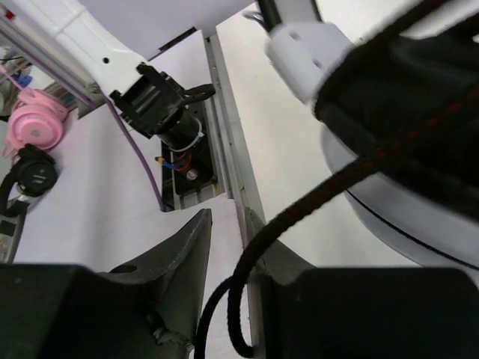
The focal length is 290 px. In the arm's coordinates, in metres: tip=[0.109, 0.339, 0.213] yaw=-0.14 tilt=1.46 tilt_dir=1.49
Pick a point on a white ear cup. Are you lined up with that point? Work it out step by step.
White ear cup: pixel (404, 214)
Going straight down, the gripper lands at: (317, 292)
Offset right in the picture ~ 0.074 m
Offset up in the picture ~ -0.028 m (measured in the arm's xy plane; from this camera angle, the point appears above the landing spot)
Picture right, in the arm's axes = (cos(yaw), sin(yaw)) = (cos(-0.14), sin(-0.14)) = (0.990, -0.140)
Picture up, in the arm's axes = (-sin(yaw), cos(yaw)) = (0.140, 0.990)
Move = offset right * picture right + offset up * picture up = 0.074 * (0.990, -0.140) + (-0.028) * (0.140, 0.990) = (0.069, -0.038) m
Target = tip + move = (0.109, 0.339) + (0.069, -0.038) = (0.178, 0.301) m
Distance to move = sqrt(0.069**2 + (-0.038)**2) = 0.079 m
Lined up (within 0.02 m)? 0.079 >= 0.02, so no
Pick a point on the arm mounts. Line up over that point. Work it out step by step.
Arm mounts: pixel (168, 112)
Going straight down, the gripper lands at: (317, 292)
Offset right in the picture ~ -0.144 m
Offset up in the picture ~ 0.218 m
Picture right, in the arm's axes = (cos(yaw), sin(yaw)) = (cos(-0.14), sin(-0.14)) = (0.990, -0.140)
Picture up, in the arm's axes = (-sin(yaw), cos(yaw)) = (0.140, 0.990)
Move = offset right * picture right + offset up * picture up = -0.144 * (0.990, -0.140) + 0.218 * (0.140, 0.990) = (-0.112, 0.236) m
Target = tip + move = (0.109, 0.339) + (-0.112, 0.236) = (-0.003, 0.575) m
Distance to move = sqrt((-0.112)**2 + 0.236**2) = 0.261 m
Lined up before the move (within 0.02 m)? 0.261 >= 0.02, so no
